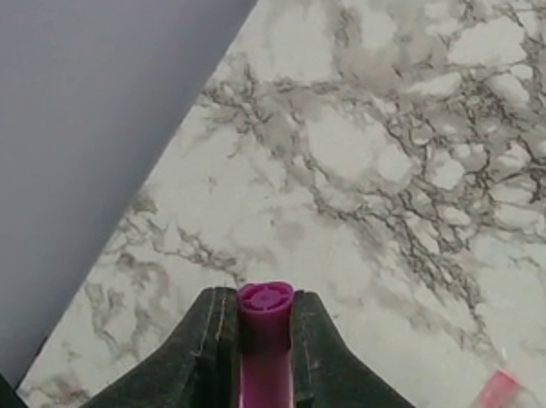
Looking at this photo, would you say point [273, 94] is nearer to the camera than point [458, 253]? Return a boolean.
False
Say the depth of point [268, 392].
14.6 centimeters
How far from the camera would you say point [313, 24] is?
61.0 centimeters
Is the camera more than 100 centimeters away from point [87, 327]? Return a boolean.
False
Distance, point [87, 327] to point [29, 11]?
27.7 centimeters
